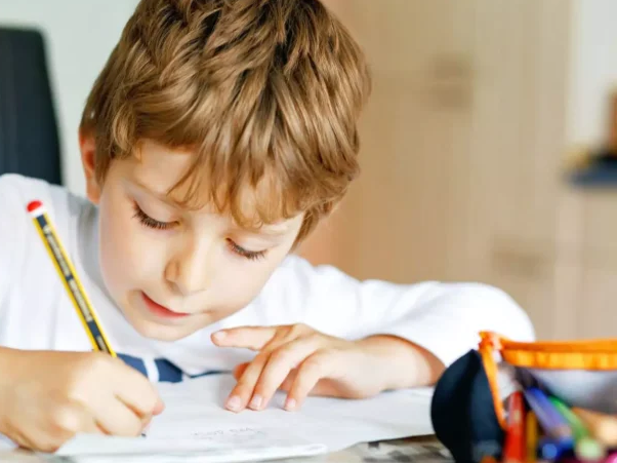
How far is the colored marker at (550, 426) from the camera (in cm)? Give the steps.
Opposite edges: (533, 387), (553, 461)
Actual span across the view ≈ 3.7 cm
Span in the image = √((553 - 533)² + (461 - 387)²) = 77 px
Focal length ≈ 1630 px
Distance from the camera = focal length × actual span / span in the image = 1630 × 3.7 / 77 = 78.3 cm
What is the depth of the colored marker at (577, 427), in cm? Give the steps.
Opposite edges: (548, 398), (600, 459)
Actual span across the view ≈ 3.8 cm
Span in the image = √((600 - 548)² + (459 - 398)²) = 80 px
Distance from the camera = focal length × actual span / span in the image = 1630 × 3.8 / 80 = 77.4 cm
